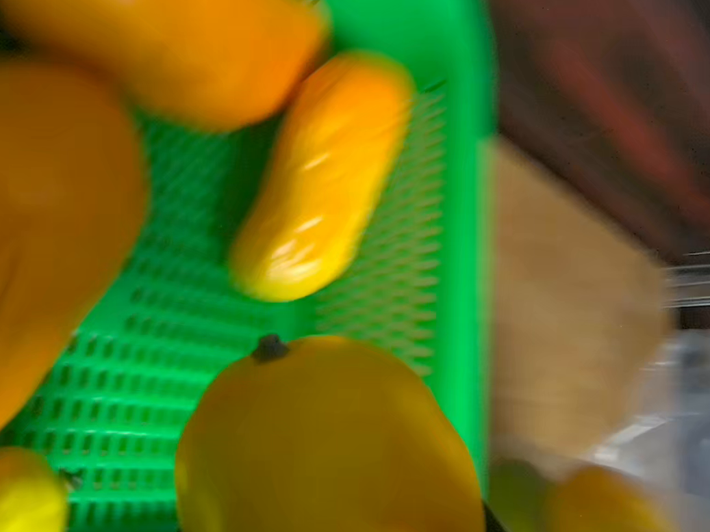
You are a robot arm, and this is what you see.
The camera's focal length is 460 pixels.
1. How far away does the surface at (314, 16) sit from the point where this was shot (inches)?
8.2 in
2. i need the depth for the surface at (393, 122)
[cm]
21.8 cm
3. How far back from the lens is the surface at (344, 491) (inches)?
2.5 in
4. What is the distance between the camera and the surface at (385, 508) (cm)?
6.5 cm
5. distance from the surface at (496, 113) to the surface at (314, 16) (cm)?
20.2 cm
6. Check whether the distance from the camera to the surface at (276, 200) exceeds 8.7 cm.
Yes
